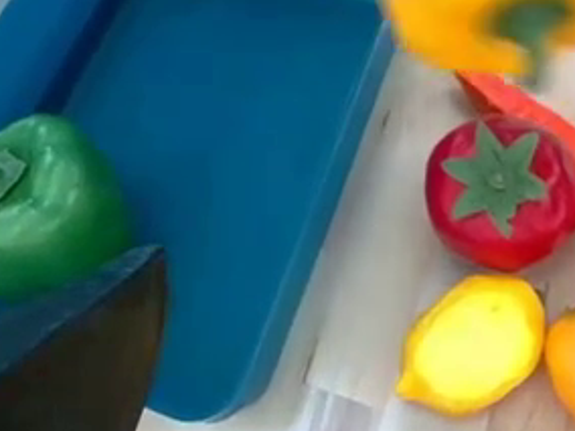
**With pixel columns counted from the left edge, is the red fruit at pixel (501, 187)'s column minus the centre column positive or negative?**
Positive

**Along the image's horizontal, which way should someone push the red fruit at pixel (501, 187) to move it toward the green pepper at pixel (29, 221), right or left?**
Left

